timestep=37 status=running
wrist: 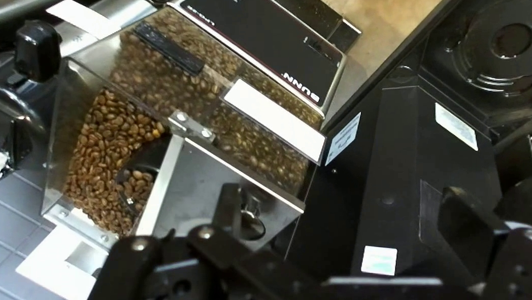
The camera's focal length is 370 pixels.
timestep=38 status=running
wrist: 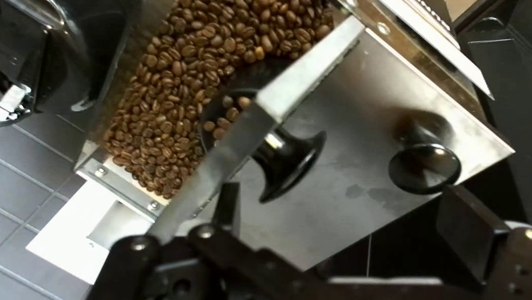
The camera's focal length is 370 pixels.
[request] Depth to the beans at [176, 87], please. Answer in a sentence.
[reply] The distance from the camera to the beans at [176, 87] is 0.292 meters.
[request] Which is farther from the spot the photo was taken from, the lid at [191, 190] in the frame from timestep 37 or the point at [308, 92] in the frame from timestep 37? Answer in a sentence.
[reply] Given the lid at [191, 190] in the frame from timestep 37 and the point at [308, 92] in the frame from timestep 37, the farther one from the lens is the point at [308, 92] in the frame from timestep 37.
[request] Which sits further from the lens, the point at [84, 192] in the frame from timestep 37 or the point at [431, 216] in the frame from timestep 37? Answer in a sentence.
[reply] Comparing the point at [84, 192] in the frame from timestep 37 and the point at [431, 216] in the frame from timestep 37, the more distant object is the point at [84, 192] in the frame from timestep 37.
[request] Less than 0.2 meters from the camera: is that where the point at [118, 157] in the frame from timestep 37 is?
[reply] No
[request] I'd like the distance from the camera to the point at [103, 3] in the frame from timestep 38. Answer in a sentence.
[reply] In camera coordinates, the point at [103, 3] in the frame from timestep 38 has a depth of 0.328 meters.
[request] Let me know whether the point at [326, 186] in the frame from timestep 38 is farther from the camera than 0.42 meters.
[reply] No
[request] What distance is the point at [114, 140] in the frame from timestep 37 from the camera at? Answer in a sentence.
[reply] From where the picture was taken, the point at [114, 140] in the frame from timestep 37 is about 0.383 meters away.
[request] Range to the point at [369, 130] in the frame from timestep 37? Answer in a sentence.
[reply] The point at [369, 130] in the frame from timestep 37 is at a depth of 0.512 meters.
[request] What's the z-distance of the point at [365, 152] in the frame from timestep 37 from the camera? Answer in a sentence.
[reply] The depth of the point at [365, 152] in the frame from timestep 37 is 0.473 meters.
